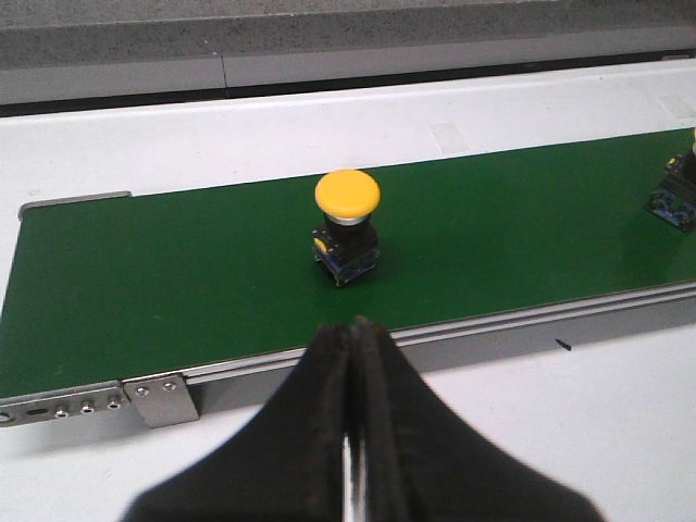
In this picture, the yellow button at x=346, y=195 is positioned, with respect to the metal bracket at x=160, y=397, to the right.
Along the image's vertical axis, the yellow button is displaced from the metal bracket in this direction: up.
